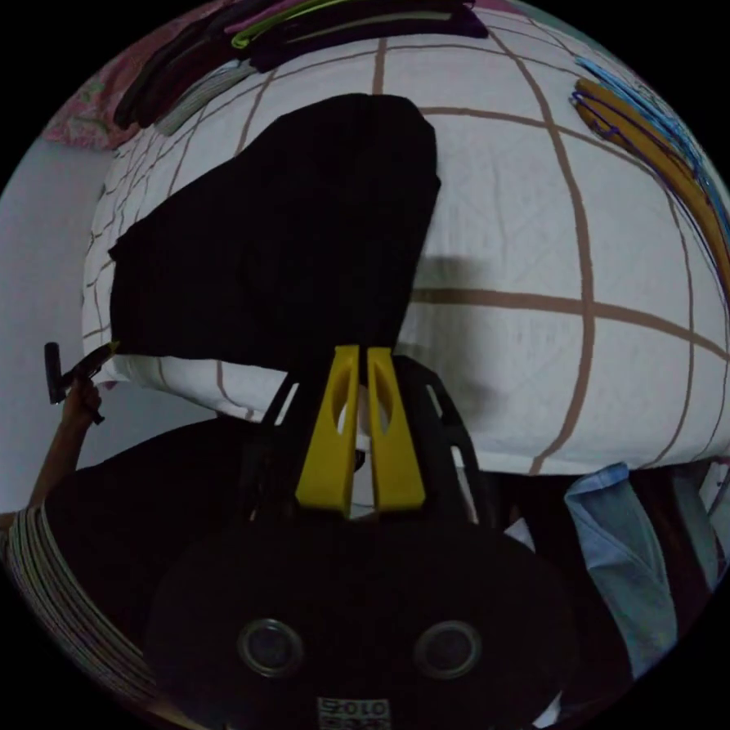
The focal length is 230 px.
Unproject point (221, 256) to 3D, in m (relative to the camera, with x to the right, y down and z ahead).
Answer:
(-0.226, -0.175, 0.296)

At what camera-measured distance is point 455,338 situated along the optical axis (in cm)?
24.1

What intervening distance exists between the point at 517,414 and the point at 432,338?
0.14 metres

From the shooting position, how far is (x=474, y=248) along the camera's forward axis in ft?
0.71

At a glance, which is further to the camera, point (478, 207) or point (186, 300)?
point (186, 300)

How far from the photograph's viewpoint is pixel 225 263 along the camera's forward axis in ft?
0.97

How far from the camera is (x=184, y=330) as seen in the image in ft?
1.12

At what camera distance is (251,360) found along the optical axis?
1.014ft

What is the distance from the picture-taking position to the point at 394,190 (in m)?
0.22

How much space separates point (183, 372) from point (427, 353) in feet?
1.67

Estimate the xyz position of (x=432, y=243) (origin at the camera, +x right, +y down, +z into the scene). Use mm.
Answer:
(76, -138, 231)

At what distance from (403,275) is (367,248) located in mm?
51

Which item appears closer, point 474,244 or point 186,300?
point 474,244

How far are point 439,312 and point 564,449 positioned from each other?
9.69 inches

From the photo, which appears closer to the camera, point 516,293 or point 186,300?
point 516,293

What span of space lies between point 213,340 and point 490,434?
1.414 ft

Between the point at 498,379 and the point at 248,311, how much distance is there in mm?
335

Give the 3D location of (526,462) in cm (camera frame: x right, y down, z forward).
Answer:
(23.5, 13.7, 26.1)

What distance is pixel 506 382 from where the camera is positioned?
22.7 cm

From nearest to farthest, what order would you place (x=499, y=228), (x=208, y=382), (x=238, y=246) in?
(x=499, y=228) → (x=238, y=246) → (x=208, y=382)

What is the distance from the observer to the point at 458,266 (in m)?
0.23

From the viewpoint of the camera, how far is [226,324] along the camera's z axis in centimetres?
30.7

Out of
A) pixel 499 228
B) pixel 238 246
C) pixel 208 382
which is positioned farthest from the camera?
pixel 208 382
